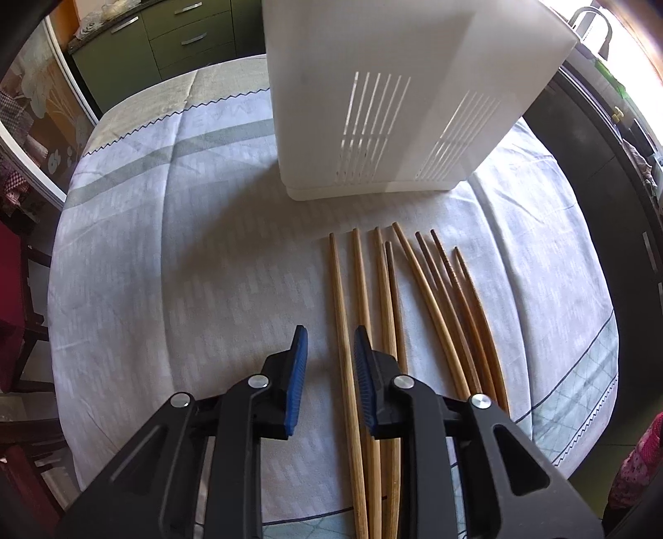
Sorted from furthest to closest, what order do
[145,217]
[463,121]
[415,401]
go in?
[145,217]
[463,121]
[415,401]

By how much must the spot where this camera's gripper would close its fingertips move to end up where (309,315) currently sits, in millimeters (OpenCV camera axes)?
(-11, -11, 8)

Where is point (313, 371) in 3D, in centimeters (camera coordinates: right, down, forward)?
(-0.9, 5.3, 13.0)

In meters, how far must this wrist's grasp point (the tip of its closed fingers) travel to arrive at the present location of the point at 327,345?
0.007

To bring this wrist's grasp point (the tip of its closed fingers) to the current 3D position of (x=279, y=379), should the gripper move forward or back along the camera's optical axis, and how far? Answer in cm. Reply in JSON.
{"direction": "back", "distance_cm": 5.0}

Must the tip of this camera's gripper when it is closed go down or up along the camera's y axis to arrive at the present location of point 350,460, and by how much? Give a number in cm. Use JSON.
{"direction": "down", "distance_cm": 7.0}

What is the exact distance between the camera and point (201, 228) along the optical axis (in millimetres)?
148

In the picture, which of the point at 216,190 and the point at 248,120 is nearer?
the point at 216,190

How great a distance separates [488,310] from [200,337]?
0.600ft

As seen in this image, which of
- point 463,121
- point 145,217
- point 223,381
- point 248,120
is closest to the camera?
point 463,121

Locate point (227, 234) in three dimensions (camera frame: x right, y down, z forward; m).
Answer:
(-0.063, -0.023, 0.148)

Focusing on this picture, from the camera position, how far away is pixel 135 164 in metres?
0.16

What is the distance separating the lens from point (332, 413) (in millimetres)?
124

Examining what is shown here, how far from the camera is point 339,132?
103 millimetres

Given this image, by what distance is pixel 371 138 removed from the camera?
0.11 m

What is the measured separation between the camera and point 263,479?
10.7 cm

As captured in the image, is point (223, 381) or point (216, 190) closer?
point (223, 381)

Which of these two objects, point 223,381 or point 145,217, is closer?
point 223,381

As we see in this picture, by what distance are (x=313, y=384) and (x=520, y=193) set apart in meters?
0.24

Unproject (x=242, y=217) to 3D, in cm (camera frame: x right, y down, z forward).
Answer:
(-5.5, -3.5, 15.2)

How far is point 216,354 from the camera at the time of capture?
5.01 inches

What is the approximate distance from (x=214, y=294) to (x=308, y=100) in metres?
0.11

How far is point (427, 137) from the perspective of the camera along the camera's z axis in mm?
111

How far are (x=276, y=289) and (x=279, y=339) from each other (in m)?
0.03

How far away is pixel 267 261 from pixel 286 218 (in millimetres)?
31

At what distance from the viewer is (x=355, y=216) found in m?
0.16

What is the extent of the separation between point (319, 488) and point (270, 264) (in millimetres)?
137
